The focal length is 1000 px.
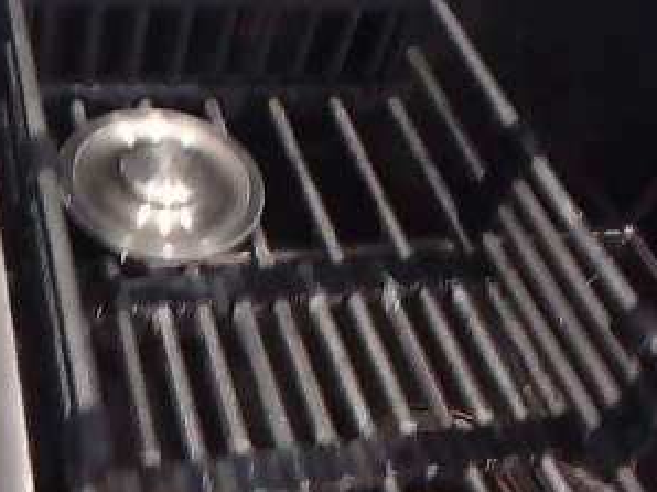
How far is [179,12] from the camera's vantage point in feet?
1.388

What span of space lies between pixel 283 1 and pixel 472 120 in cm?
9.8

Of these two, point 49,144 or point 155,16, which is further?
point 155,16

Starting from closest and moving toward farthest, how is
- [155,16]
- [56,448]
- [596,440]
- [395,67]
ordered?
[56,448]
[596,440]
[155,16]
[395,67]

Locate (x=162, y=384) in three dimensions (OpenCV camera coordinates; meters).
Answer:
(-0.060, 0.050, 0.362)

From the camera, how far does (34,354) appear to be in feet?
0.972

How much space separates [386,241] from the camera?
44.8 cm

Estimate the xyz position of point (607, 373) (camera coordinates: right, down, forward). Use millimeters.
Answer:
(97, 44, 368)

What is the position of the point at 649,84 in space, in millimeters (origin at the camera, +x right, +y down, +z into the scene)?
(184, -94, 594)

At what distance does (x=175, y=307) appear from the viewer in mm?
377

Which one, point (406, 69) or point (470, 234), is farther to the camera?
point (406, 69)

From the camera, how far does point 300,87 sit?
18.84 inches

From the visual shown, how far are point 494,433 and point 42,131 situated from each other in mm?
194

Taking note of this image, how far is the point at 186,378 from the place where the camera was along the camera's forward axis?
358mm

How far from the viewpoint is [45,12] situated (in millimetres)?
399

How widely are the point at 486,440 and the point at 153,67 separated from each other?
0.705ft

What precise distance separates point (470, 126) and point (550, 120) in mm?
164

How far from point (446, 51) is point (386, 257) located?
0.327 ft

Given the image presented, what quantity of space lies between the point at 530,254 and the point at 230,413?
0.443 feet

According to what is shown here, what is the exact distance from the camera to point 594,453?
373mm

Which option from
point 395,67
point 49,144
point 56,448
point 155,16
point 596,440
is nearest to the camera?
point 56,448

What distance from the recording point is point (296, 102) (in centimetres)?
48.1

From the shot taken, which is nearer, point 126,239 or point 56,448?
point 56,448
